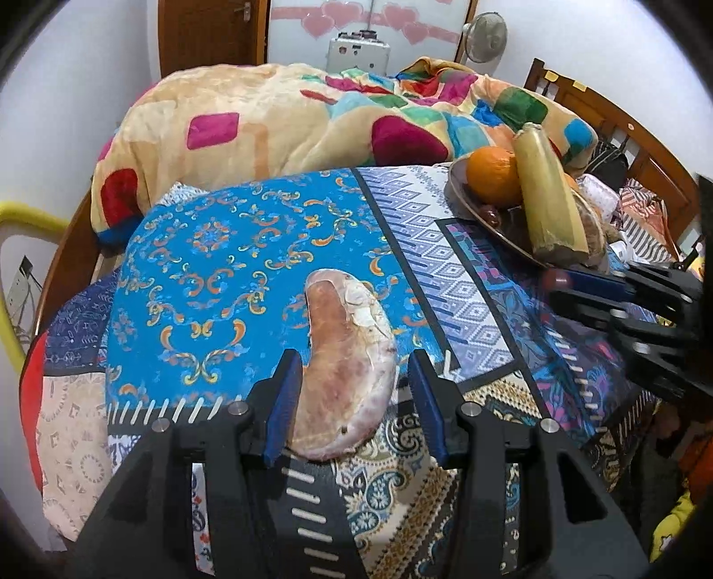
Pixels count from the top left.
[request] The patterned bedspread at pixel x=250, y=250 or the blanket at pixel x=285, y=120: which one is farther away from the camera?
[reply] the blanket
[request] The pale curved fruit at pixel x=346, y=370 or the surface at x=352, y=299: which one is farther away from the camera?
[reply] the surface at x=352, y=299
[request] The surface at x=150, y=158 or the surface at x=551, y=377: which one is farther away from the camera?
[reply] the surface at x=150, y=158
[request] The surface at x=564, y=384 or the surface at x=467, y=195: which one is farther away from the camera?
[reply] the surface at x=467, y=195
